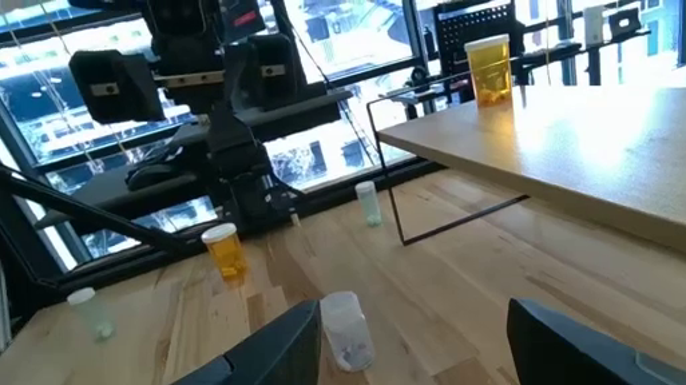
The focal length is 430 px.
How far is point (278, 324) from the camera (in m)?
0.088
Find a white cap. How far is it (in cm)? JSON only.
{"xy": [221, 231], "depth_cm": 56.5}
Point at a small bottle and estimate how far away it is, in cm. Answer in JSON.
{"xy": [367, 193], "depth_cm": 61.3}
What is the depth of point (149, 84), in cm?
38.3
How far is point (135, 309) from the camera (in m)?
0.564
